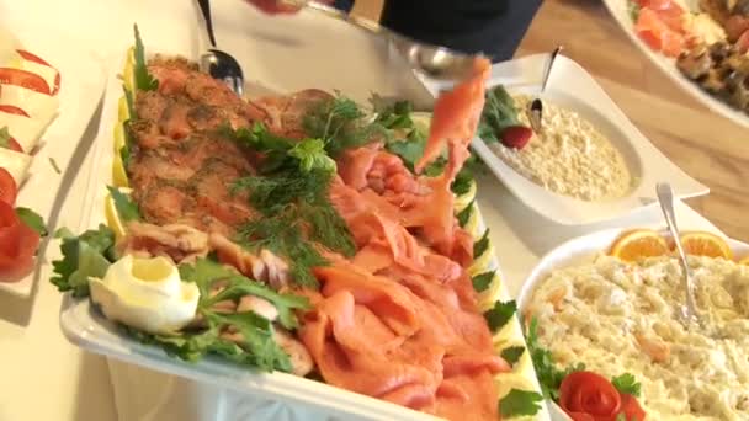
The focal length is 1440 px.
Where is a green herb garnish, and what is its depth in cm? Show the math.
Position in the image: (83, 259)
Endpoints: (59, 289), (107, 227)
Apparent span = sqrt((107 - 59)^2 + (289 - 227)^2) = 78 px
True span ≈ 5.6 cm
Distance = focal length * true span / apparent span = 1440 * 5.6 / 78 = 103.4 cm
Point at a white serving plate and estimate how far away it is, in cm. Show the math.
Position in the image: (603, 118)
Endpoints: (425, 81), (686, 197)
Apparent span = sqrt((686 - 425)^2 + (197 - 81)^2) = 286 px
True span ≈ 32.1 cm
Distance = focal length * true span / apparent span = 1440 * 32.1 / 286 = 161.6 cm
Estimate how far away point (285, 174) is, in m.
1.212
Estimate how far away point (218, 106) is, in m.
1.272
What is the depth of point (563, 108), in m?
1.650
